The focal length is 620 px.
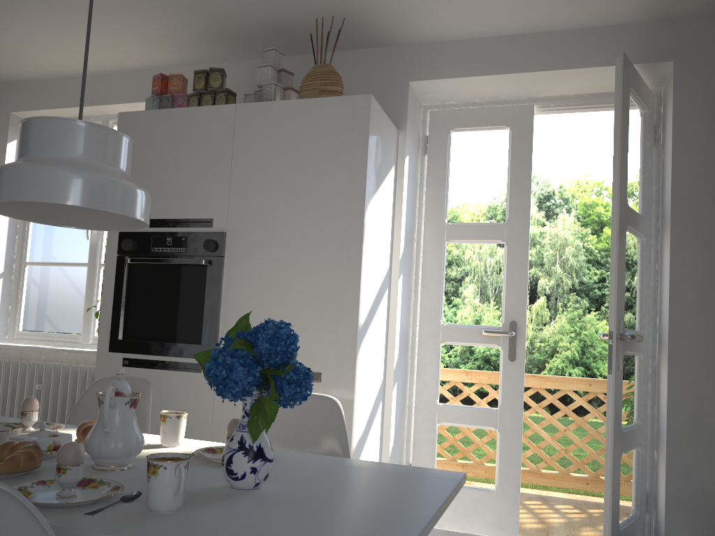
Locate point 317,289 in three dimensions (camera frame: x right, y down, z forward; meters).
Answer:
(-0.18, -0.01, 2.79)

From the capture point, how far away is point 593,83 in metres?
3.17

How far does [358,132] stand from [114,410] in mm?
1798

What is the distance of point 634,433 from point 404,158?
1752mm

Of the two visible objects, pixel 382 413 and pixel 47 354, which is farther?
pixel 47 354

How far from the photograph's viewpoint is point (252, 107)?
297 centimetres

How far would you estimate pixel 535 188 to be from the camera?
39.6ft

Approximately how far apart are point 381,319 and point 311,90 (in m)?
1.15

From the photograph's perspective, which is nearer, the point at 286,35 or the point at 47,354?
the point at 286,35

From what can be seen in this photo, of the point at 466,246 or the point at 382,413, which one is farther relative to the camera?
the point at 466,246

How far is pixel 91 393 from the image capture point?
2.27 metres

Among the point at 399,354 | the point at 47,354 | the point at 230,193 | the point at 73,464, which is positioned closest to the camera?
the point at 73,464

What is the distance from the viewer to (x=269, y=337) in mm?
1300

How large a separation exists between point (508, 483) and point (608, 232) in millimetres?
9470

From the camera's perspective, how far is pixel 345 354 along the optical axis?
272 cm

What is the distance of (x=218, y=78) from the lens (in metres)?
3.12

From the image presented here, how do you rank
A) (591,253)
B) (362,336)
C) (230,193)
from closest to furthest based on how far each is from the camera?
(362,336) < (230,193) < (591,253)

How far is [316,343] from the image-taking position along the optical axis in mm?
2763

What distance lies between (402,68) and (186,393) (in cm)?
201

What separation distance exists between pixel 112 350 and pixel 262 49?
1.82 metres

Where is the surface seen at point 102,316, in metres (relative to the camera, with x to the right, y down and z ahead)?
(-1.29, 0.12, 3.13)

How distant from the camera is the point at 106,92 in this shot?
3.90m

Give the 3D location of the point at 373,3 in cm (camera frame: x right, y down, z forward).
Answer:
(7, -136, 292)
